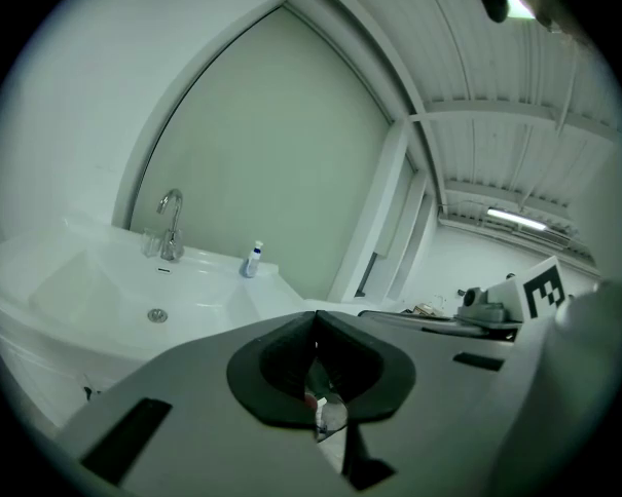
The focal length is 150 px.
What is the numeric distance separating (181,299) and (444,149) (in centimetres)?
296.9

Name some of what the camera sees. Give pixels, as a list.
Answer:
- basin (111, 288)

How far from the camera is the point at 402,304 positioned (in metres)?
2.913

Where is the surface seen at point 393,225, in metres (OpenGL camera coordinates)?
(1.103, 0.304, -1.912)

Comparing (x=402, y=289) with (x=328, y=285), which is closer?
(x=328, y=285)

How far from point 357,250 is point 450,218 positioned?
3.448 metres

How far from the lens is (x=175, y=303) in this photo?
13.34 inches

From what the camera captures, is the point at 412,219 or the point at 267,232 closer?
the point at 267,232

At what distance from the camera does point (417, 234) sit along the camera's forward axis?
8.118ft

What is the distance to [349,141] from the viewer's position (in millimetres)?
1005

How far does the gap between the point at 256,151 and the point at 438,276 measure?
4.201 metres

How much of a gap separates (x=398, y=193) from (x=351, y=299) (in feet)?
4.744

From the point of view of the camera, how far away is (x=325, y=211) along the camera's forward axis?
1.086 metres

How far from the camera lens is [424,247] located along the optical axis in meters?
2.742

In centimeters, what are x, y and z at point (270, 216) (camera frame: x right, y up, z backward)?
(-22.7, 18.2, -84.7)

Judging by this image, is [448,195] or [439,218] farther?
[439,218]

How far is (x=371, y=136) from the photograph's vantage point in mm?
1135

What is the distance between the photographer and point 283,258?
0.992 meters
